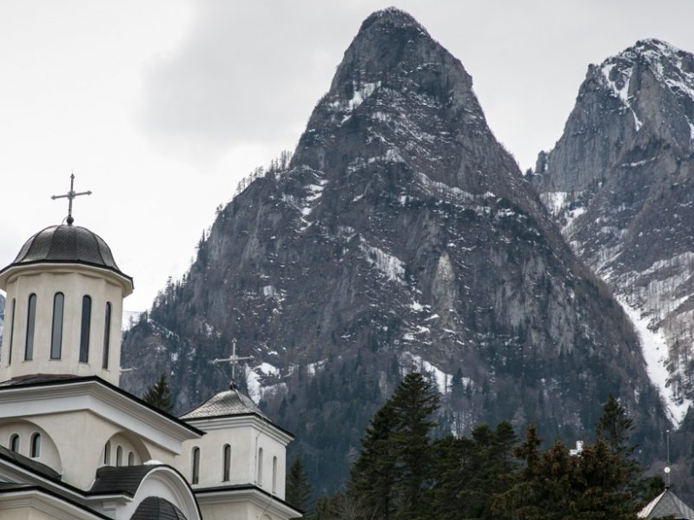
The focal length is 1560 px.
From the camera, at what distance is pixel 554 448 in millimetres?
53414

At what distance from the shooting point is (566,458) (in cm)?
5248

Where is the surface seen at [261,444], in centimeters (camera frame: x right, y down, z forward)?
(-299, 640, 5401)

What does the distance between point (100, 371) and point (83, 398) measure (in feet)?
9.68

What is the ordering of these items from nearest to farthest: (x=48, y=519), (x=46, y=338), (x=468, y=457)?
(x=48, y=519) → (x=46, y=338) → (x=468, y=457)

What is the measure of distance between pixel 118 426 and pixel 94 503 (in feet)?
11.8

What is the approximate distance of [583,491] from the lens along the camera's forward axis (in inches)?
2048

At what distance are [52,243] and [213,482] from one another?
35.7 ft

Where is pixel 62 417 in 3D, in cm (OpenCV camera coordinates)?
(-816, 452, 4444)

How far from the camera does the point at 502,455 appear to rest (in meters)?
80.0

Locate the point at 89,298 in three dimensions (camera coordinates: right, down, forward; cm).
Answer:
(-784, 116, 4725)

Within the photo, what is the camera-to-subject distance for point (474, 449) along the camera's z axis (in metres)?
78.5

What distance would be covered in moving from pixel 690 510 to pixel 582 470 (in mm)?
28647

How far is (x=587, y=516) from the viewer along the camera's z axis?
50367 mm

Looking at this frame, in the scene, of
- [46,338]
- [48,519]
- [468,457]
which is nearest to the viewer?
[48,519]

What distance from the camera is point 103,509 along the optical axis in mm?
42548

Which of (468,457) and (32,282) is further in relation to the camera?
(468,457)

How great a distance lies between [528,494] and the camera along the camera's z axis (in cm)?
5293

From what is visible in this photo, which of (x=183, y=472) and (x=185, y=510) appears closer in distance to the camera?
(x=185, y=510)

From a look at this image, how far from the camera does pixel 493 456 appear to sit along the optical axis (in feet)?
259

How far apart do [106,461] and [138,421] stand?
5.72ft

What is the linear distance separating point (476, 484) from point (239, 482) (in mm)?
26496

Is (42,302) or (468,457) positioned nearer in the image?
(42,302)
